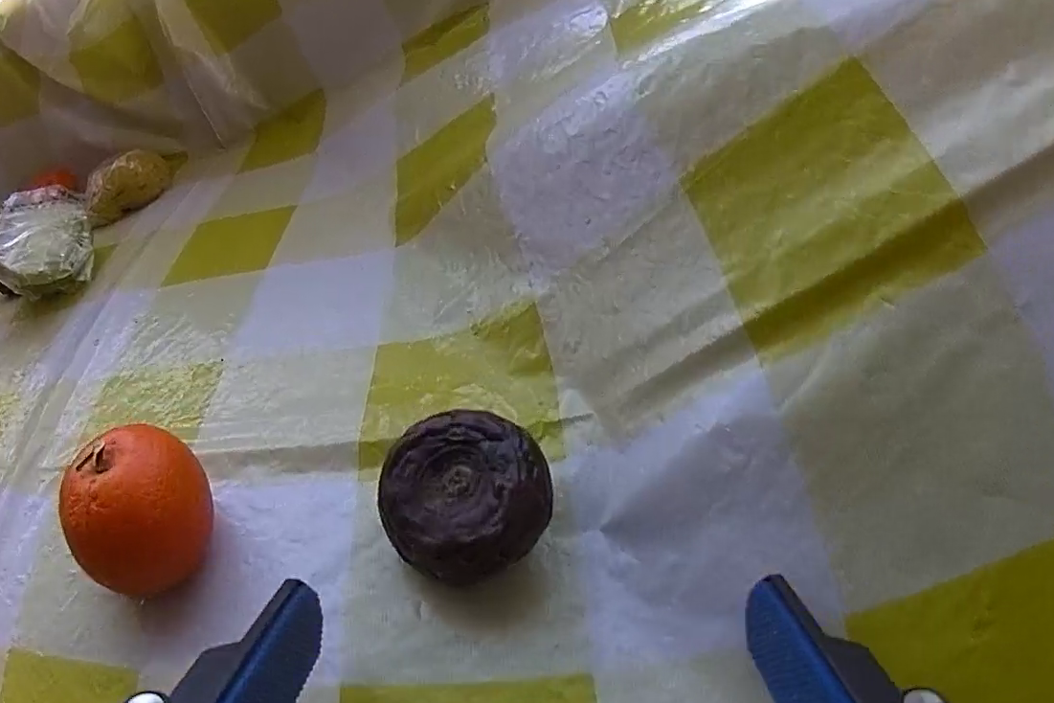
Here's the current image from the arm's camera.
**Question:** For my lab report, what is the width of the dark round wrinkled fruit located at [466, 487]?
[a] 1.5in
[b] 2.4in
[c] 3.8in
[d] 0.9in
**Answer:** a

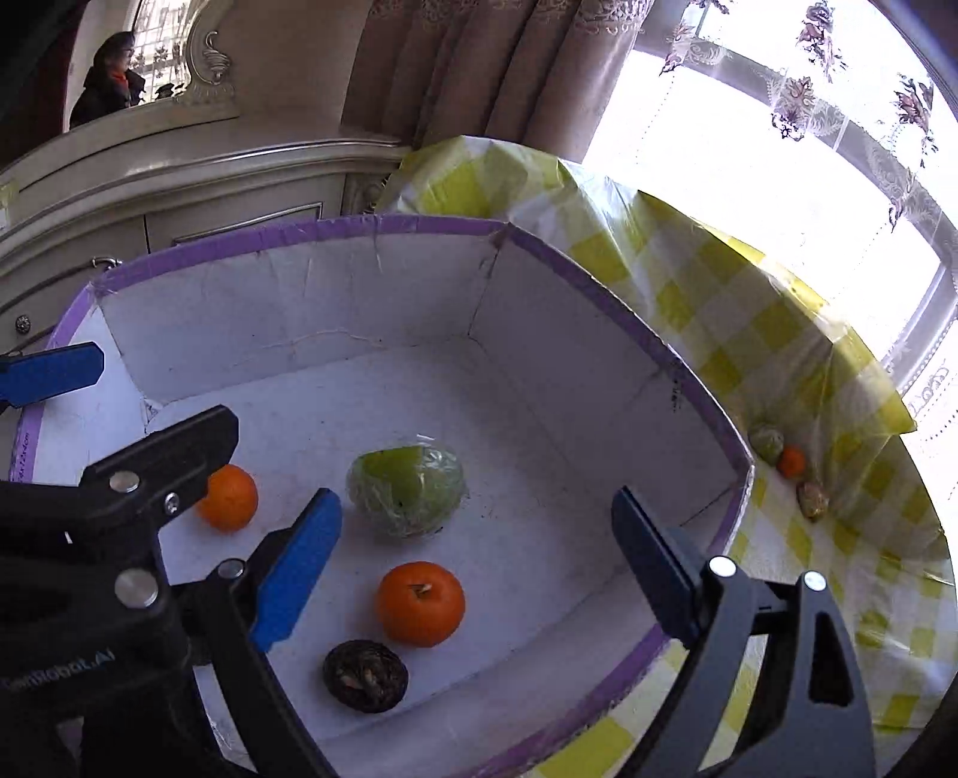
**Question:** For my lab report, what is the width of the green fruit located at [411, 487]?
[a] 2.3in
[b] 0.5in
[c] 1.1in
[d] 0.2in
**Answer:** a

